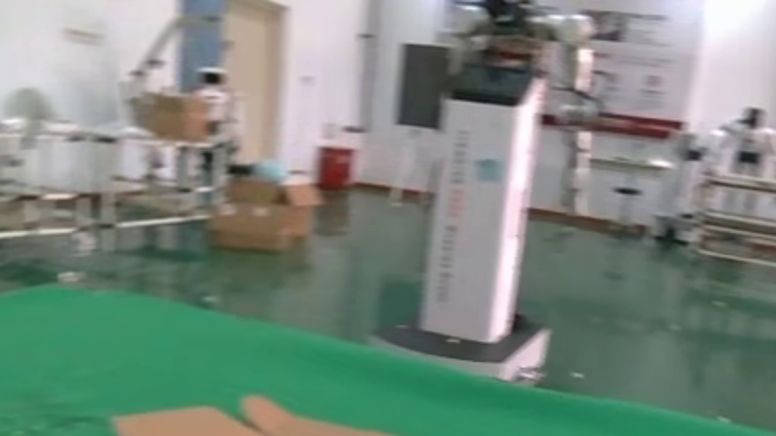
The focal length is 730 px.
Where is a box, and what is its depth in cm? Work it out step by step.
Position in the image: (172, 117)
Endpoints: (141, 118), (207, 118)
Apparent size = 207 − 141 = 66 px
Actual size ≈ 46.2 cm
Depth = focal length × actual size ÷ apparent size = 730 × 46.2 ÷ 66 = 511.0 cm
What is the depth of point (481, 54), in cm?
258.2
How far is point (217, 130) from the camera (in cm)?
517.6
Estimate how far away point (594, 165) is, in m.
6.499
